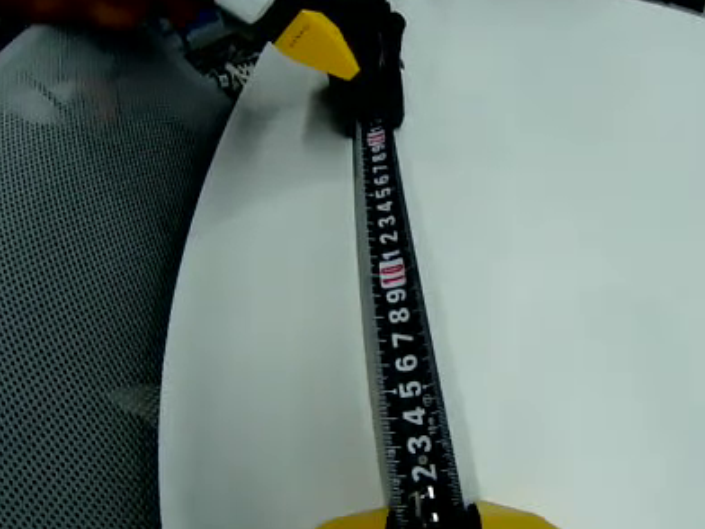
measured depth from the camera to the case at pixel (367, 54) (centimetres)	20
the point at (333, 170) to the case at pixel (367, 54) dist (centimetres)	7
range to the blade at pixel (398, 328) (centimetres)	14
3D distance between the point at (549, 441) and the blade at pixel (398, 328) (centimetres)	7
